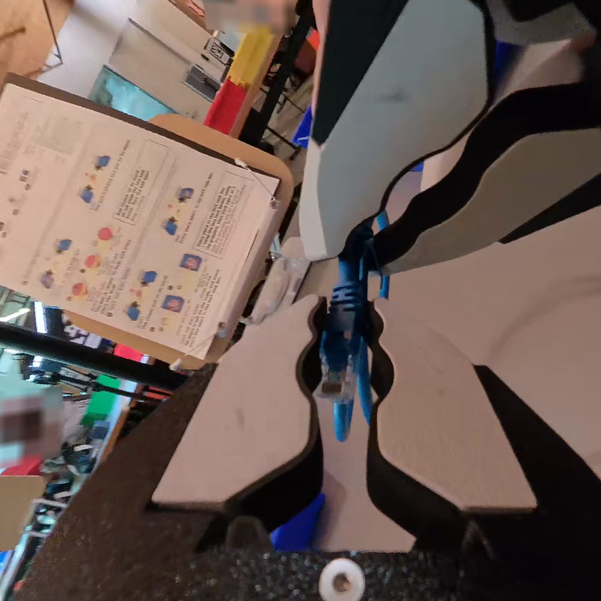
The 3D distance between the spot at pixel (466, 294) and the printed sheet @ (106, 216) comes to 507 mm.
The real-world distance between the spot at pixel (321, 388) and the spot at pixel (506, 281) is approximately 228 mm.
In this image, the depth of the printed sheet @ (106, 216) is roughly 576 mm.
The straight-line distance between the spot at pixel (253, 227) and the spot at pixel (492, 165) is 482 mm.
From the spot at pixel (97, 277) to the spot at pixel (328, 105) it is 553 mm.
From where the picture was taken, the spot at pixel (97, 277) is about 561 mm away.
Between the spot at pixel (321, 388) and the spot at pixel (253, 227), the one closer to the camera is the spot at pixel (321, 388).
